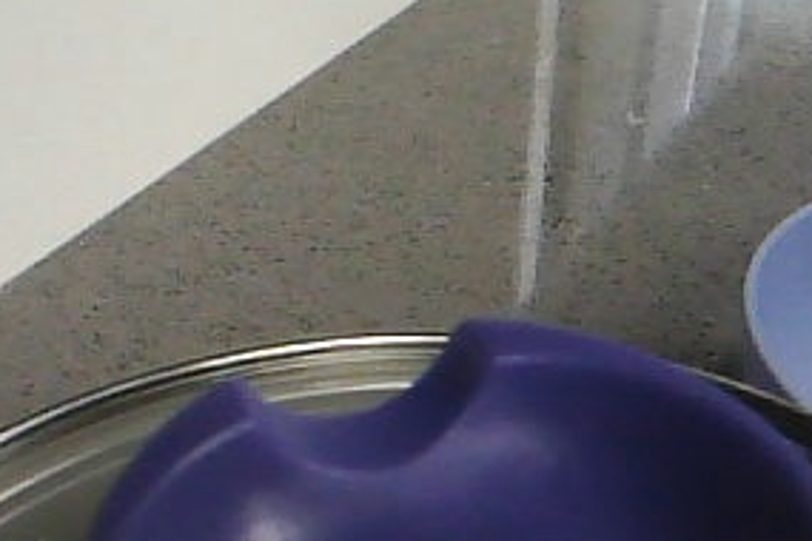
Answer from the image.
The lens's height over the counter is 275 mm.
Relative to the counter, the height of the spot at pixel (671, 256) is 0 mm.
